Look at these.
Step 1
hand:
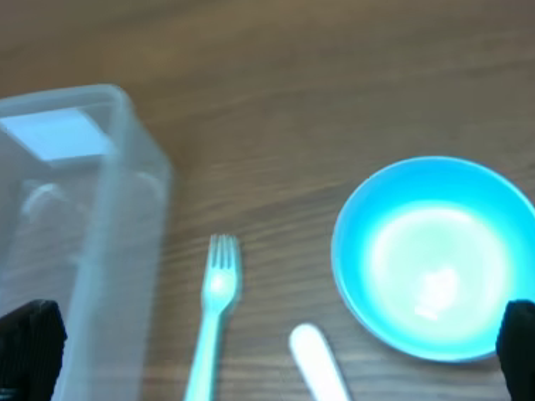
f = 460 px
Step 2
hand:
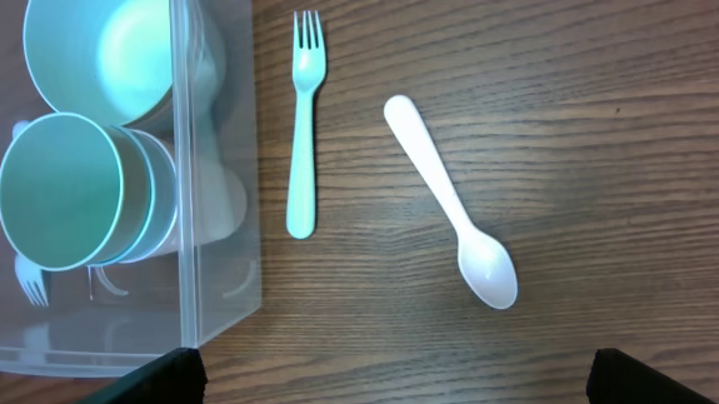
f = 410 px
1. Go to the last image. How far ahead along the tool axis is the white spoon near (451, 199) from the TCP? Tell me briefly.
Roughly 18.2 centimetres ahead of the tips.
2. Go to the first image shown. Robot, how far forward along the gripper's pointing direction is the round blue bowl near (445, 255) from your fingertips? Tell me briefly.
Around 17.9 centimetres forward.
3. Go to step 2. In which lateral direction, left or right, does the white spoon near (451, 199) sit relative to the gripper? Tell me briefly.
That's right.
